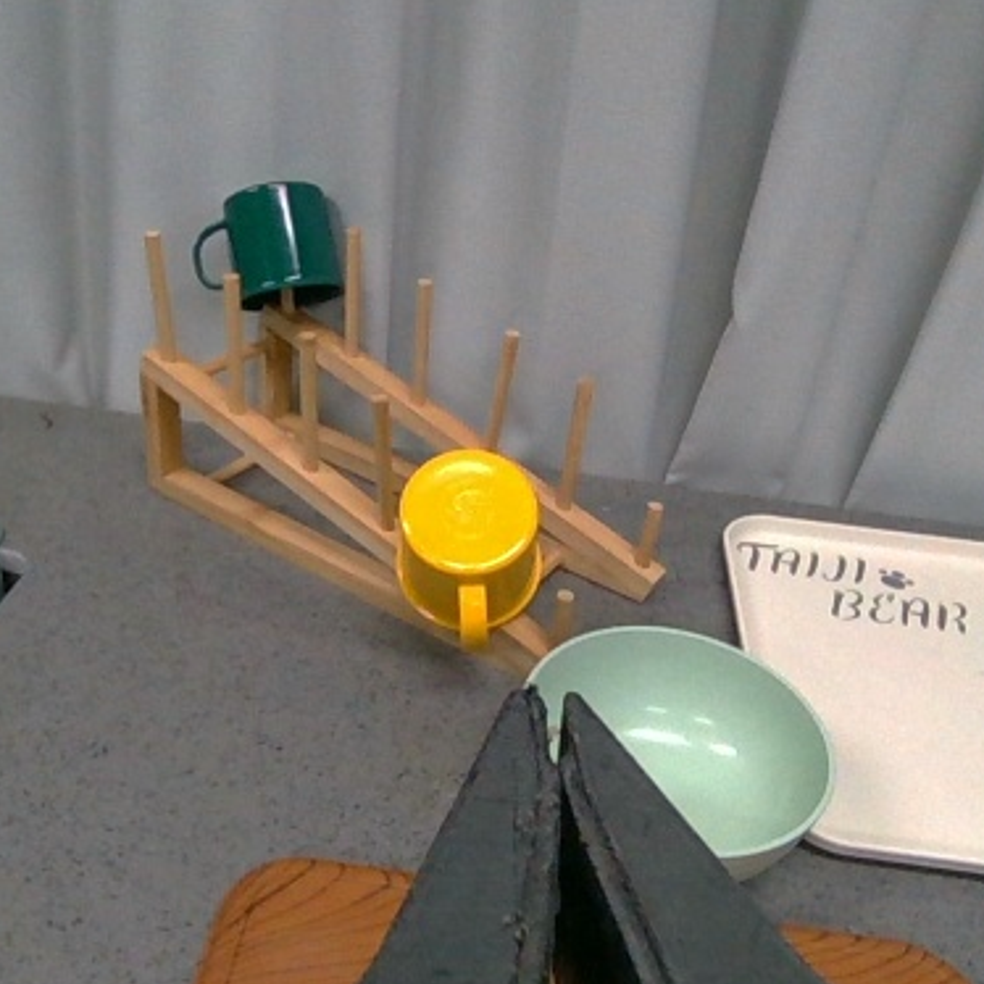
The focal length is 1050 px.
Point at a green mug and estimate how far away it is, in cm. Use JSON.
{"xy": [280, 230], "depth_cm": 66.9}
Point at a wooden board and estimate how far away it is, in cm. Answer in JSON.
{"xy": [295, 930], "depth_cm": 41.4}
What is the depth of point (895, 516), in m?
0.733
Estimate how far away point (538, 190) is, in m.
0.657
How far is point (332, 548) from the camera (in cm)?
63.7
